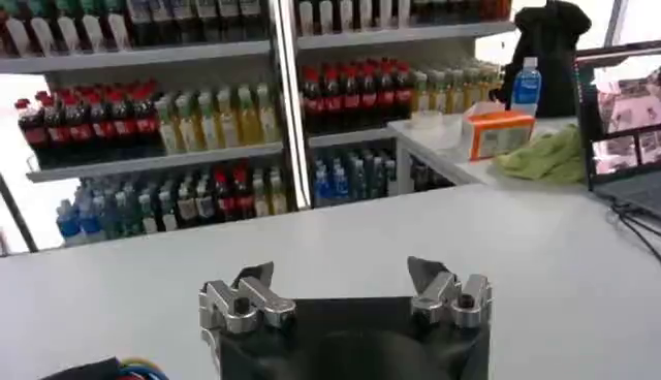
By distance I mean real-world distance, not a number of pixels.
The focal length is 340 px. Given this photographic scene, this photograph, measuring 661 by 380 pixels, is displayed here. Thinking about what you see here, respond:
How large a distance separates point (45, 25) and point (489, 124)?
1.339 m

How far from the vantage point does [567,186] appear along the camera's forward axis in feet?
2.096

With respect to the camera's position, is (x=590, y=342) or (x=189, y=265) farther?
(x=189, y=265)

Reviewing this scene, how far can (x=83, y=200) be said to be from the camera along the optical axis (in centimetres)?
129.2

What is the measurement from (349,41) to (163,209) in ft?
3.076

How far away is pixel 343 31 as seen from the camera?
4.072 ft

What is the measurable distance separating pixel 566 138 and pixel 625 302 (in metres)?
0.392

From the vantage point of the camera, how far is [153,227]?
51.81 inches

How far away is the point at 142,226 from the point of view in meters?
1.328

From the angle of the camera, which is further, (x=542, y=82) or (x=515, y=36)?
(x=515, y=36)

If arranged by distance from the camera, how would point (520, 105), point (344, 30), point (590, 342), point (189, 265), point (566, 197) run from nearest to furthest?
1. point (590, 342)
2. point (189, 265)
3. point (566, 197)
4. point (520, 105)
5. point (344, 30)

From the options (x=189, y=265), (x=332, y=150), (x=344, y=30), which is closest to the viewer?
(x=189, y=265)

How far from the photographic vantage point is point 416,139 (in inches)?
38.56

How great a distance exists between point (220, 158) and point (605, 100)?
112.2 cm

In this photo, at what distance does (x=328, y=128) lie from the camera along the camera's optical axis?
133.9cm

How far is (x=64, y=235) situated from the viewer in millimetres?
1261

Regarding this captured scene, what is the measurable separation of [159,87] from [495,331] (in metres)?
1.534

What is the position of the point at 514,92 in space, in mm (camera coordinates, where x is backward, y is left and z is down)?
(-911, -484, -279)

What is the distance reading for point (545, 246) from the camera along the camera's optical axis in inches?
18.58

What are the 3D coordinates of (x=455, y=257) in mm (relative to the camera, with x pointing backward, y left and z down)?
(-463, -165, 83)

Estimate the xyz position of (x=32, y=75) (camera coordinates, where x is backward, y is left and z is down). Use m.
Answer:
(-1.354, 1.208, -0.482)

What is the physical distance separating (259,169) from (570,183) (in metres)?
1.116

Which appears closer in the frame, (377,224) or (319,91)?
(377,224)
